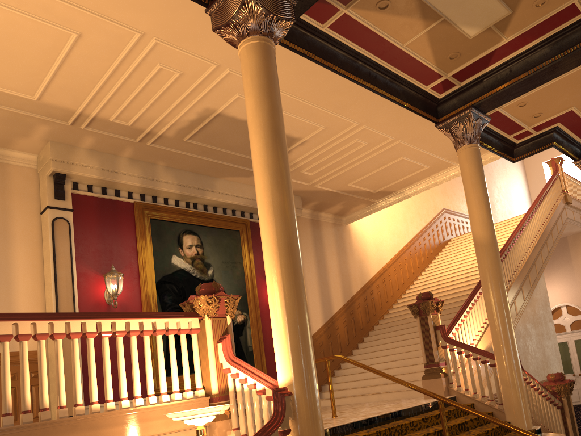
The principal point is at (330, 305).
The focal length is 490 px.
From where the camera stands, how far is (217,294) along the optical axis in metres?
5.19

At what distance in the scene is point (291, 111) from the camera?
7784mm

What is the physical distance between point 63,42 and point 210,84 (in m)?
1.82

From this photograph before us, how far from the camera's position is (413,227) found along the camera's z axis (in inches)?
624

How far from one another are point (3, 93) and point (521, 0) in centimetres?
658

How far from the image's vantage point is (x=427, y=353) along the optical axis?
8.26m

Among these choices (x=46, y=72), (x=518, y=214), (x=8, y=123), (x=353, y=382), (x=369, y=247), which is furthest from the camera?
(x=518, y=214)

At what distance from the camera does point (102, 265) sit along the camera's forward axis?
26.8ft

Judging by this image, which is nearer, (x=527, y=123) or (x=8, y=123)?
(x=8, y=123)

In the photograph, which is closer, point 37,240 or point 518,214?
point 37,240

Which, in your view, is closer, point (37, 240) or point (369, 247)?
point (37, 240)

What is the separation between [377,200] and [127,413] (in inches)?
364

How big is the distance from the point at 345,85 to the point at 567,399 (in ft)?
20.9

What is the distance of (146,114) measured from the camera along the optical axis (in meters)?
7.30

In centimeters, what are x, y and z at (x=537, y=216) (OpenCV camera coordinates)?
(553, -239, 1318)

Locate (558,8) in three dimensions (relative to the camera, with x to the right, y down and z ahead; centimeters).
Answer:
(280, -370, 614)

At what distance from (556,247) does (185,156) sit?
44.4ft

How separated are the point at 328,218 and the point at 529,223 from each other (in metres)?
5.12

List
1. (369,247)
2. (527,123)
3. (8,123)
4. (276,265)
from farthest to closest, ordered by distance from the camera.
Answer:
1. (369,247)
2. (527,123)
3. (8,123)
4. (276,265)

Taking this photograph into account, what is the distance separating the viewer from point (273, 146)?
14.9ft

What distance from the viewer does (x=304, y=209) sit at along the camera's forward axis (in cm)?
1220

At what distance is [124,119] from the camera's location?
24.0 ft

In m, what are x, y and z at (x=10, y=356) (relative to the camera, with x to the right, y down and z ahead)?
(-4.62, 0.73, 7.17)
